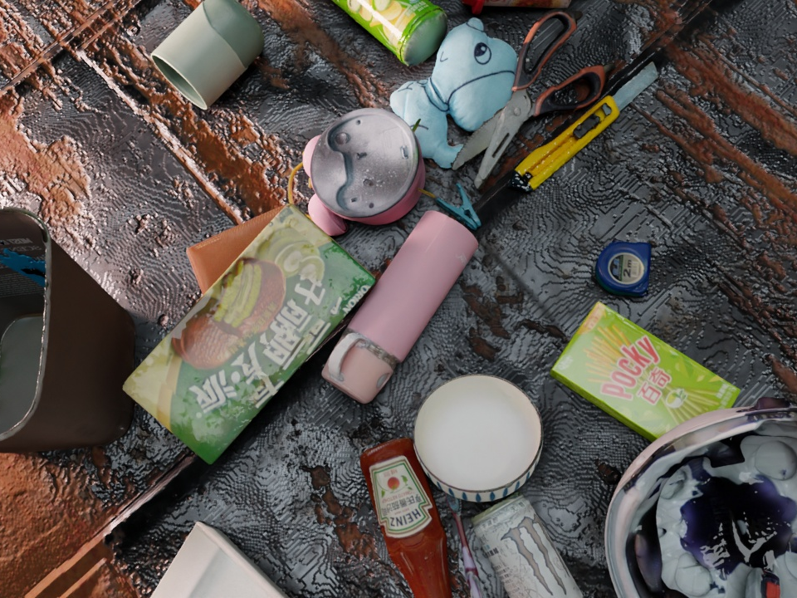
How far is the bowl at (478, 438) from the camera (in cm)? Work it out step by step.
Edge pixels: (413, 438), (542, 438)
Physical size across the view ≈ 12.0 cm
Size in pixels = 542 - 413 = 129 px
Focal length ≈ 760 px
Depth = focal length * physical size / size in pixels = 760 * 12.0 / 129 = 70.7 cm
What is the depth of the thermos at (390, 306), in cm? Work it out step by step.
Edge pixels: (456, 219), (343, 392)
Physical size across the view ≈ 20.3 cm
Size in pixels = sqrt((456 - 343)^2 + (392 - 219)^2) = 207 px
Depth = focal length * physical size / size in pixels = 760 * 20.3 / 207 = 74.5 cm
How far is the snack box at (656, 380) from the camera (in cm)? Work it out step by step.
Edge pixels: (586, 317), (731, 407)
Physical size across the view ≈ 16.4 cm
Size in pixels = sqrt((731 - 586)^2 + (407 - 317)^2) = 171 px
Depth = focal length * physical size / size in pixels = 760 * 16.4 / 171 = 72.9 cm
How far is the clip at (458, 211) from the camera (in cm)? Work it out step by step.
Edge pixels: (455, 185), (481, 225)
Physical size across the view ≈ 5.0 cm
Size in pixels = sqrt((481 - 455)^2 + (225 - 185)^2) = 48 px
Depth = focal length * physical size / size in pixels = 760 * 5.0 / 48 = 79.2 cm
